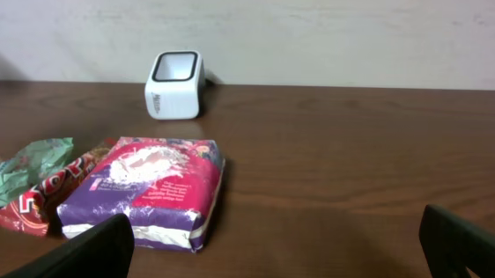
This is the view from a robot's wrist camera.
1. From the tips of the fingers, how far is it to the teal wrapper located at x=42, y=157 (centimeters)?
approximately 38.1 centimeters
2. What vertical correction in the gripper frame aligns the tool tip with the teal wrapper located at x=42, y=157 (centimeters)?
10.2 centimeters down
